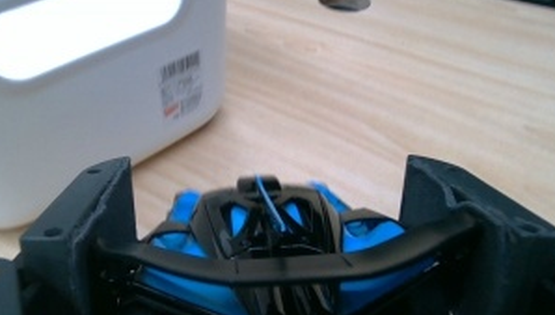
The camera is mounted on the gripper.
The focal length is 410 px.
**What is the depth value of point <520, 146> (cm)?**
Point <520, 146> sits about 26.5 cm away.

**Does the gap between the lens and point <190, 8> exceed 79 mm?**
Yes.

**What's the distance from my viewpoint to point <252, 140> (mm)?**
Approximately 254 mm.

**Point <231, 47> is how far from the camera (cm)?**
Approximately 32.7 cm.

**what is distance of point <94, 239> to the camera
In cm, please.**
It's roughly 6.2 cm from the lens.

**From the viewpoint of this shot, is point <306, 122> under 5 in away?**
No.

